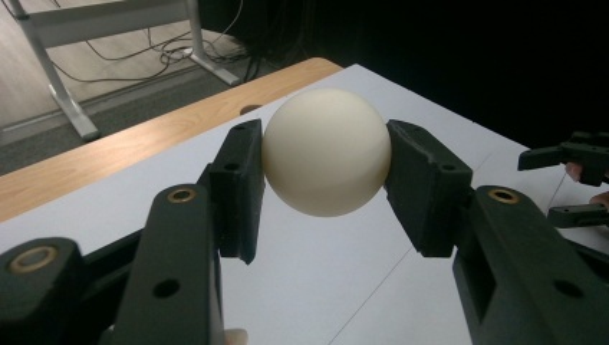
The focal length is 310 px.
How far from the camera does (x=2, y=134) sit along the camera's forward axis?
1356 mm

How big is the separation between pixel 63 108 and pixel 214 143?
4.865 feet

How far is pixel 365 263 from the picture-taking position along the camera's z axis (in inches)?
12.29

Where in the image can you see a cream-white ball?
(326, 153)

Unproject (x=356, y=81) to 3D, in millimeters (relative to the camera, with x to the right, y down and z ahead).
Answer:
(99, -172, 585)

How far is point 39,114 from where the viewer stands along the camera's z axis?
1.478m

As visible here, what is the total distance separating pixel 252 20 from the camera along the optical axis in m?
1.830

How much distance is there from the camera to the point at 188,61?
2.015 metres

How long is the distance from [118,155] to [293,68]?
14.88 inches

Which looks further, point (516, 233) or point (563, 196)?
point (563, 196)

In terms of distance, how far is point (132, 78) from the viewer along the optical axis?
1.803 meters

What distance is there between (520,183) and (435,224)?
427 mm

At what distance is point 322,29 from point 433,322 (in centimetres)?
154.9

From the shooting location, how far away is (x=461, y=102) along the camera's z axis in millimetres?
1132

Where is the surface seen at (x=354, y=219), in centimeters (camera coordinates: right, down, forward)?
(5.6, 5.2, 35.2)

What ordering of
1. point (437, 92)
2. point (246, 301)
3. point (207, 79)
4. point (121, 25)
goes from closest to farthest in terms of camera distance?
point (246, 301)
point (437, 92)
point (121, 25)
point (207, 79)

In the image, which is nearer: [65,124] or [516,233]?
[516,233]

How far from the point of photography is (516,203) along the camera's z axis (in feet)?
0.237
